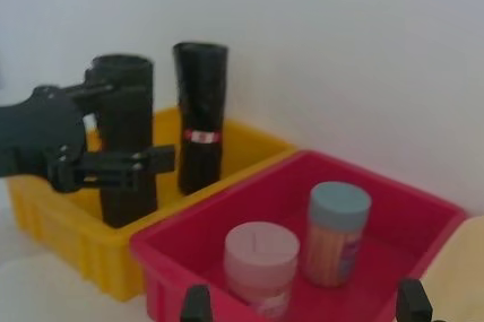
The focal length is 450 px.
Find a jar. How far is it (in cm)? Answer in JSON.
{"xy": [339, 206], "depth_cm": 35.5}
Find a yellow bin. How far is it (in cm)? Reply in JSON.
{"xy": [65, 220], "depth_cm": 32.5}
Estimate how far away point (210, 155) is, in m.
0.468
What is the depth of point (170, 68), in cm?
57.6
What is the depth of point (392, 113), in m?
0.427
